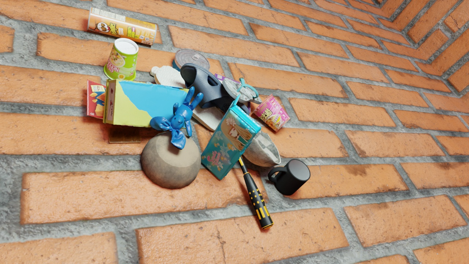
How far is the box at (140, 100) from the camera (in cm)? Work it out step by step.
Edge pixels: (105, 97), (180, 105)
Physical span ~ 20.7 cm
Span in pixels = sqrt((180 - 105)**2 + (105 - 97)**2) = 75 px
Focal length ~ 340 px
Distance from the camera = focal length * physical span / span in pixels = 340 * 20.7 / 75 = 93.8 cm
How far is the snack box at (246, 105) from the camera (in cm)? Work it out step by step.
Edge pixels: (215, 73), (250, 113)
Physical span ~ 18.5 cm
Span in pixels = sqrt((250 - 215)**2 + (113 - 73)**2) = 53 px
Distance from the camera = focal length * physical span / span in pixels = 340 * 18.5 / 53 = 118.7 cm
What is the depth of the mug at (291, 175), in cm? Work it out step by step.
Edge pixels: (275, 188), (306, 164)
Physical span ~ 11.6 cm
Span in pixels = sqrt((306 - 275)**2 + (188 - 164)**2) = 39 px
Distance from the camera = focal length * physical span / span in pixels = 340 * 11.6 / 39 = 101.1 cm
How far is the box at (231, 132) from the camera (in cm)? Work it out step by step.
Edge pixels: (239, 95), (219, 179)
Physical span ~ 23.5 cm
Span in pixels = sqrt((239 - 219)**2 + (179 - 95)**2) = 86 px
Distance from the camera = focal length * physical span / span in pixels = 340 * 23.5 / 86 = 92.9 cm
